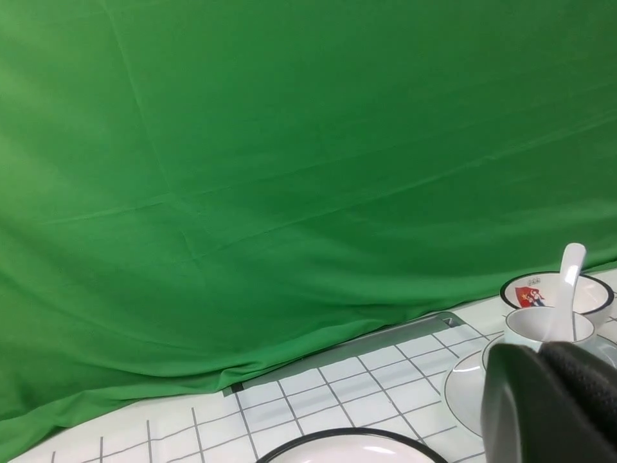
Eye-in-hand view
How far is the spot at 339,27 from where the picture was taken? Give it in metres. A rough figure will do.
About 0.62 metres from the camera.
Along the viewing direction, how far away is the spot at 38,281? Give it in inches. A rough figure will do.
I'd estimate 23 inches.
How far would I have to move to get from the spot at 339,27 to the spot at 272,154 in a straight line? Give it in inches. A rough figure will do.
Close to 6 inches.
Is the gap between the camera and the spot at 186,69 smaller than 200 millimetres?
no
